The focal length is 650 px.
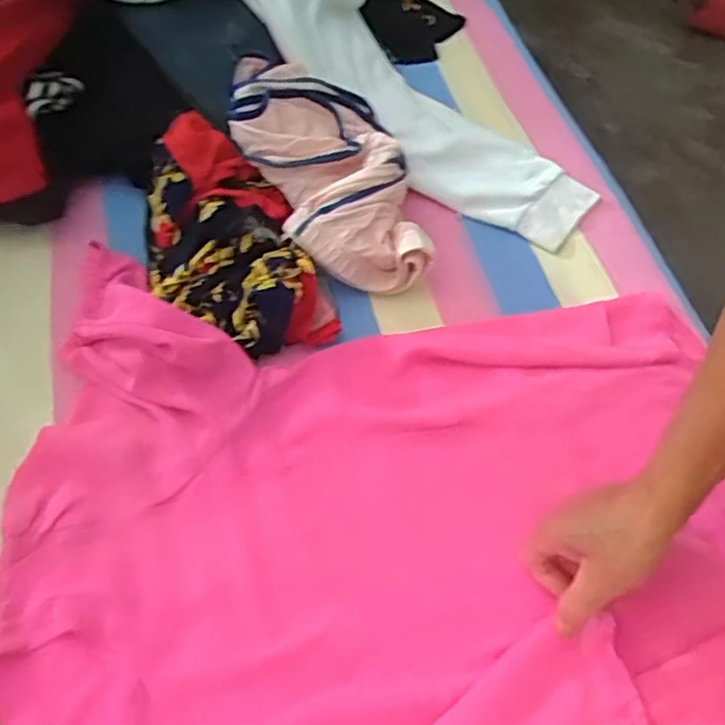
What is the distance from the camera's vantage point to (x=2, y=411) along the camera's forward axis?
0.572 meters

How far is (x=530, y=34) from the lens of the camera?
1.521 metres

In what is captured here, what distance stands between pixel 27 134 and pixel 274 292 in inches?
10.79

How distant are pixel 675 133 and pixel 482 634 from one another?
133.9 centimetres

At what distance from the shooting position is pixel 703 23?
159.0 cm

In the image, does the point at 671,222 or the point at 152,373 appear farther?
the point at 671,222

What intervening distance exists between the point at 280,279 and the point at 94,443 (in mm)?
189

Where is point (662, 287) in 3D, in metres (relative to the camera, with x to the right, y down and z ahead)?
(0.265, -0.066, 0.569)

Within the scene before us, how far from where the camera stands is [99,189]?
2.019ft

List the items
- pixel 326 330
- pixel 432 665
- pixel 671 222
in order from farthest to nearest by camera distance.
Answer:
pixel 671 222
pixel 326 330
pixel 432 665

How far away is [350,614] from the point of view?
448 millimetres

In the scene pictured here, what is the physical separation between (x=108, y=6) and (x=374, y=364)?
433 millimetres

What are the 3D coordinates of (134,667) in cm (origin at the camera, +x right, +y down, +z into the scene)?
(-14.9, 19.9, 42.7)

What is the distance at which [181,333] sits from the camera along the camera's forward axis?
20.17 inches

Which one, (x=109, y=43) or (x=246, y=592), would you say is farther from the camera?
(x=109, y=43)

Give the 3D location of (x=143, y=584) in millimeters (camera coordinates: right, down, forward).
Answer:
(-151, 154, 453)

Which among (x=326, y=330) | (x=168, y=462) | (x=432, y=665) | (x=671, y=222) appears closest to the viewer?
(x=432, y=665)

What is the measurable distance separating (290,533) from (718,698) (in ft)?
0.981

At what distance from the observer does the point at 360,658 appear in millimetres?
431

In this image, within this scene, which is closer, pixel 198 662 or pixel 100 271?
pixel 198 662

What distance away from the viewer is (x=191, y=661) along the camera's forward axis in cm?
43.1

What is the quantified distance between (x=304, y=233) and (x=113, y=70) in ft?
0.871

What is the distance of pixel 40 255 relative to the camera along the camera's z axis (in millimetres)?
600
